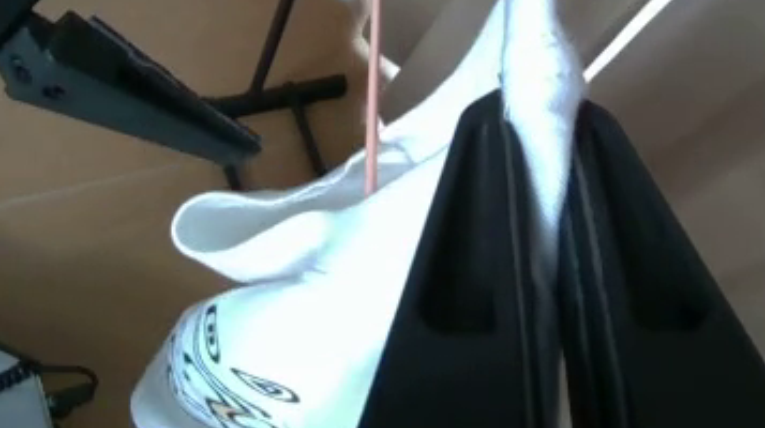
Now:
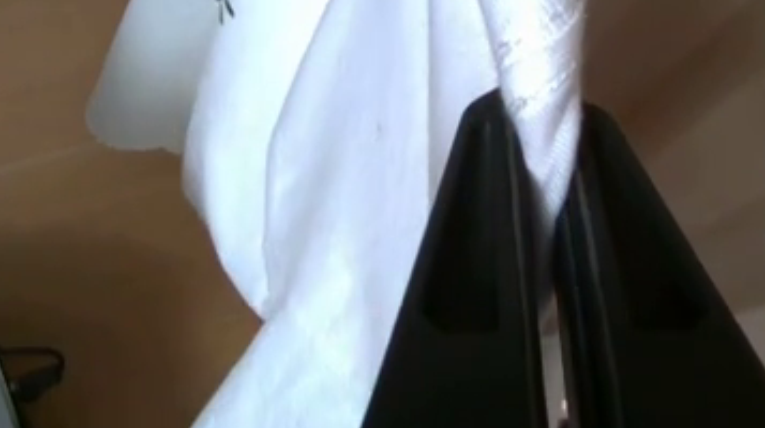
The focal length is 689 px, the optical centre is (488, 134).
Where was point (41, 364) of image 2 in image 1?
[76, 382]
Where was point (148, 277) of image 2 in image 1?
[169, 305]
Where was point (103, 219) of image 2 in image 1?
[131, 248]
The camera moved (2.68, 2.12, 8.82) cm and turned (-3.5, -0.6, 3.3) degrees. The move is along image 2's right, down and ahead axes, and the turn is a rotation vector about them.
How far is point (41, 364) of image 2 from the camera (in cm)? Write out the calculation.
Same point in image 1: (76, 382)
Lens distortion: too large to triangulate
Depth by eye ≈ 78.3 cm
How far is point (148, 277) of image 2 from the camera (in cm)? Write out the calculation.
Same point in image 1: (169, 305)
Lens distortion: small
With the camera's turn undone = (169, 305) rotated by (3.5, 0.6, -3.3) degrees = (191, 278)
Disparity in x = 191 − 148 = 43 px
Pixels from centre = 191 − 488 = -297 px
Depth = (focal length × move right − pixels from centre × move ahead) ÷ disparity = (689 × 2.68 − (-297) × 8.82) ÷ 43 = (1846.52 − (-2619.54)) ÷ 43 = 4466.06 ÷ 43 = 103.9 cm
